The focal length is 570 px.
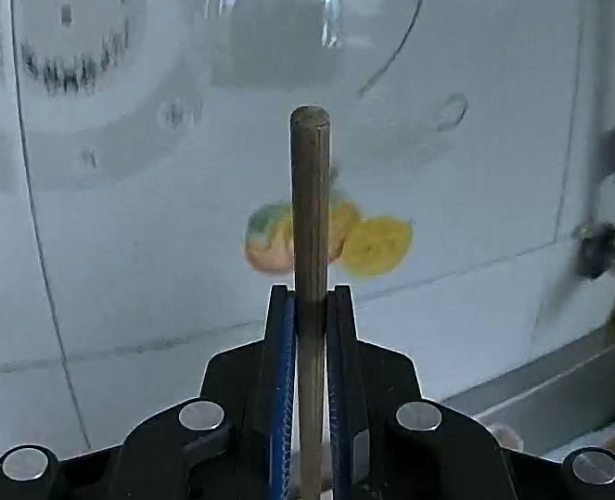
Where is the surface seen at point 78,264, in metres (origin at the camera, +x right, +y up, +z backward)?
(-0.105, -0.009, -0.250)

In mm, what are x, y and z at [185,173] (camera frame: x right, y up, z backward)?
(-56, 34, -254)

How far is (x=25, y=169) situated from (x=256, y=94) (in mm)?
109

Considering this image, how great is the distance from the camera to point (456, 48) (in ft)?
0.945

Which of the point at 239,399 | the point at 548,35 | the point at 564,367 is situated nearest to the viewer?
the point at 239,399

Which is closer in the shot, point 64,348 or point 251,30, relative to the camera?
point 251,30

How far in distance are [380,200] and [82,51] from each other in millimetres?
172

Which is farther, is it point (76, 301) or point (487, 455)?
point (76, 301)

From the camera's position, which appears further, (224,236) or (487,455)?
(224,236)

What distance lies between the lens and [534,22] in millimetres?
304

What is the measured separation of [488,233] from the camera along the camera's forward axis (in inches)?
13.98

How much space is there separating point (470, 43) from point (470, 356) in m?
0.223

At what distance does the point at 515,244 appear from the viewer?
373 millimetres

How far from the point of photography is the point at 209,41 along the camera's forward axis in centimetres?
23.3

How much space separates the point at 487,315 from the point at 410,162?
0.145 metres

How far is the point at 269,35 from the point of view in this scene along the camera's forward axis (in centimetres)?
24.3

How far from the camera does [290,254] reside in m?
0.296

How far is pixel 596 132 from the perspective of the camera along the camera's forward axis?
1.208ft

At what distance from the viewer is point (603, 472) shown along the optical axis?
6.8 centimetres

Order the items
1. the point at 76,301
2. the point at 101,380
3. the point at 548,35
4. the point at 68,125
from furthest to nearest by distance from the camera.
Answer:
the point at 548,35, the point at 101,380, the point at 76,301, the point at 68,125

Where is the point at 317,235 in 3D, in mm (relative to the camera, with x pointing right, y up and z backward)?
(2, 3, -110)

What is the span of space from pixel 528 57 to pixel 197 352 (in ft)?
0.838

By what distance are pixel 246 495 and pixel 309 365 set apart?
0.164ft
